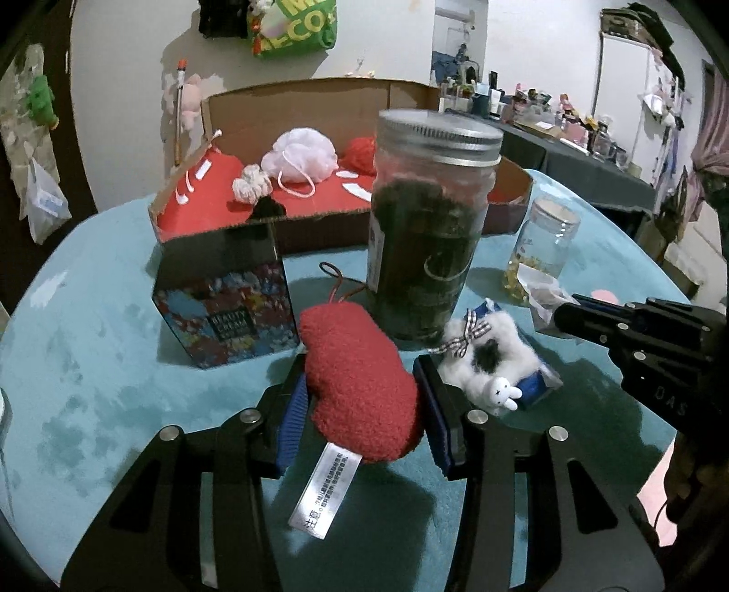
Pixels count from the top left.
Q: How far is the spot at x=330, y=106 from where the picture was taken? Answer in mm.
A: 365 mm from the camera.
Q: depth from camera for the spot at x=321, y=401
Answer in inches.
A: Close to 3.8 in.
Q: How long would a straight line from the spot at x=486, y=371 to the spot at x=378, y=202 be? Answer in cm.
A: About 10.4 cm apart.
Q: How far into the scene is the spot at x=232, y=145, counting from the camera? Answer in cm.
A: The depth is 36.4 cm.
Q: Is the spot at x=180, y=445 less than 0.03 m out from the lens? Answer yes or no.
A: no
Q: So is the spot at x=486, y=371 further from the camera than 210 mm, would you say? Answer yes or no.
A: no
